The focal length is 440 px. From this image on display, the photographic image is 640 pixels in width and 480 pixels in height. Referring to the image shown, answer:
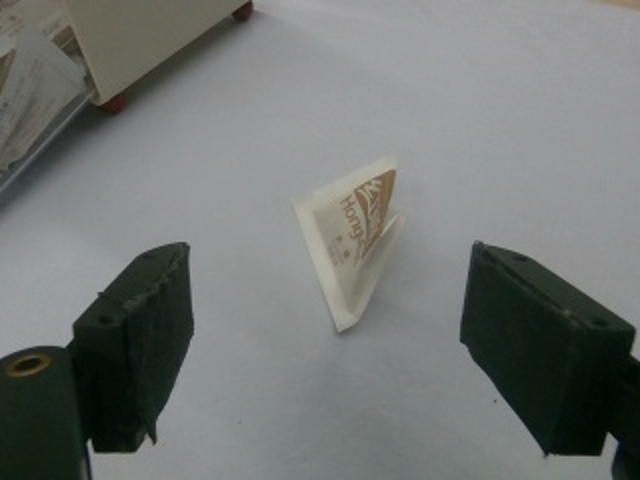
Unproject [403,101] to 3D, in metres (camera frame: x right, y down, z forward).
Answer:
(0.046, -0.079, 0.250)

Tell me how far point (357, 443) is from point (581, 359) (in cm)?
9.2

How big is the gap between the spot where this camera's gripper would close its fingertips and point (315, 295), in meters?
0.062

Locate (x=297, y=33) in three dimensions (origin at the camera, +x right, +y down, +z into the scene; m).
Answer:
(-0.016, -0.139, 0.289)

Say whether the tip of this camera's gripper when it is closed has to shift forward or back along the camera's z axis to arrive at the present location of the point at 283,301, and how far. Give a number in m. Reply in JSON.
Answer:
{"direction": "forward", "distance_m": 0.058}

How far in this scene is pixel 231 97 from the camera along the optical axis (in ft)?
0.804

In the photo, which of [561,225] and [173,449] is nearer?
[173,449]

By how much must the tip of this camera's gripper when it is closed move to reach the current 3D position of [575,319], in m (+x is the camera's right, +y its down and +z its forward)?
(0.039, 0.006, -0.043)

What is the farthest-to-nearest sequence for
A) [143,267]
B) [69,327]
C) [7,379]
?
[69,327] > [143,267] > [7,379]

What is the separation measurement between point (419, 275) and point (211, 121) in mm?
137

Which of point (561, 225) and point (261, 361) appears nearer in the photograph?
point (261, 361)

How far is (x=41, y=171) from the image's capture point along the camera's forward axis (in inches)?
8.06

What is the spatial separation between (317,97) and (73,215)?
143 mm

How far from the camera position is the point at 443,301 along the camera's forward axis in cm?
17.5

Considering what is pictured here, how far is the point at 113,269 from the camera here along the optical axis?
0.572ft

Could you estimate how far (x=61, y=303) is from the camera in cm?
16.4

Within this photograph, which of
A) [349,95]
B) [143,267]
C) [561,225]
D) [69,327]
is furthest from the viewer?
[349,95]

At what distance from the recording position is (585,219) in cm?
20.4

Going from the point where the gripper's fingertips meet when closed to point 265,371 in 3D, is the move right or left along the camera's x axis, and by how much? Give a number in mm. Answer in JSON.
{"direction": "left", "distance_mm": 20}

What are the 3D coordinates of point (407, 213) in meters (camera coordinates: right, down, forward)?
(0.039, -0.012, 0.201)

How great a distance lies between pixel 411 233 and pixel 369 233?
0.034 metres

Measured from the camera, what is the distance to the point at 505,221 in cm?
20.1

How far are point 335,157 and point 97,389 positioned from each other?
6.82 inches

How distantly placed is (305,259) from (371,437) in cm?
7.3

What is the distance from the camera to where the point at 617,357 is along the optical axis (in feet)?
0.225

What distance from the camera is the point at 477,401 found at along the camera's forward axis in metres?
0.153

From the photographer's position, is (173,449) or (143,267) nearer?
(143,267)
